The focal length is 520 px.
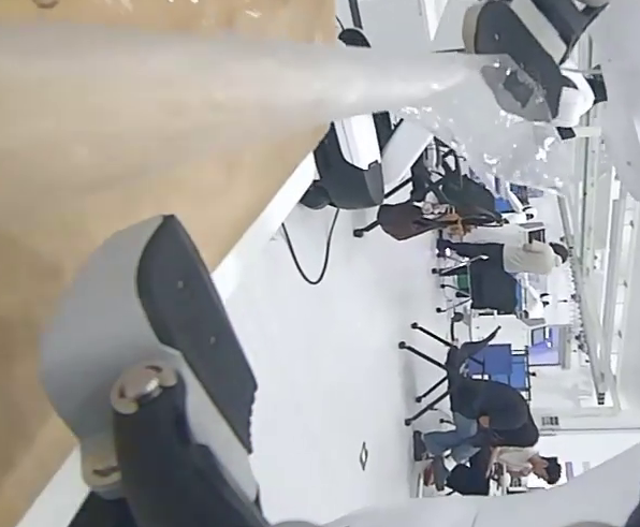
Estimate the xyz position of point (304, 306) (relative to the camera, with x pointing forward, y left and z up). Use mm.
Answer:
(2399, 62, -192)

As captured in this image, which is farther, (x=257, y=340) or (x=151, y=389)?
(x=257, y=340)

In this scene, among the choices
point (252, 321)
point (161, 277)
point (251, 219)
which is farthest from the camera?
point (252, 321)

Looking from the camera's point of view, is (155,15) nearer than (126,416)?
No

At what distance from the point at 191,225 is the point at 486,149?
0.395 feet

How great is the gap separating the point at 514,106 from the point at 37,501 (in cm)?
20.6

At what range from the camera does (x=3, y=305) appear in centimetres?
13.1

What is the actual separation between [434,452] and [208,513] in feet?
14.504

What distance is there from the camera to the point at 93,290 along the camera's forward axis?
97 mm

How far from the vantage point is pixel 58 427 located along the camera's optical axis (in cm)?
15.4

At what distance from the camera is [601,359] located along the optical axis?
5.574 metres

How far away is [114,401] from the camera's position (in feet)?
0.282

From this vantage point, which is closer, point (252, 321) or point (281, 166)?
point (281, 166)

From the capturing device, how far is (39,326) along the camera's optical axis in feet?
0.472

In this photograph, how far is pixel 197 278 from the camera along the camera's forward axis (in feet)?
0.363

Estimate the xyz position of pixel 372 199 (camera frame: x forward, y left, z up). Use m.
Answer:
(2.070, -0.208, 0.259)

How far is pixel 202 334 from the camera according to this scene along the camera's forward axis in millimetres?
103

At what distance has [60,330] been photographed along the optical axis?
0.302 ft

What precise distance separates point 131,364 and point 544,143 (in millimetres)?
187

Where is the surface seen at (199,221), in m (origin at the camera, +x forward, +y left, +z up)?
(0.214, 0.046, 0.017)

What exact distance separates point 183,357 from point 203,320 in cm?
1.3

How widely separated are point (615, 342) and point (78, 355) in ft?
21.478

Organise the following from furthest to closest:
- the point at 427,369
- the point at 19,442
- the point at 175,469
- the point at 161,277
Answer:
the point at 427,369, the point at 19,442, the point at 161,277, the point at 175,469
